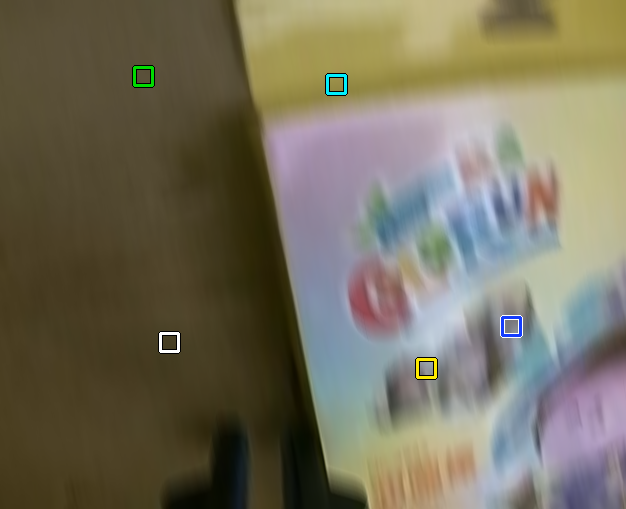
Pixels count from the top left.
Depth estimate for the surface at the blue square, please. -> 0.125m
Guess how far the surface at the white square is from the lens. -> 0.125m
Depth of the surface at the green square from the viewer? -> 0.106m
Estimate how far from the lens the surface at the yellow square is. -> 0.122m
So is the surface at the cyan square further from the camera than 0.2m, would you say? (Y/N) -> N
